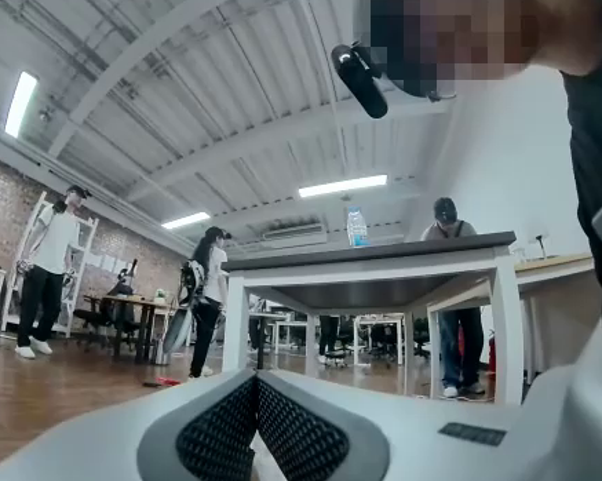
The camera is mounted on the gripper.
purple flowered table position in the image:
Not visible.
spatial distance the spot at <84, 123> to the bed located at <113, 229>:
No bed in view.
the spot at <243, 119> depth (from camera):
8 feet.
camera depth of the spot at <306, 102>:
8 feet.
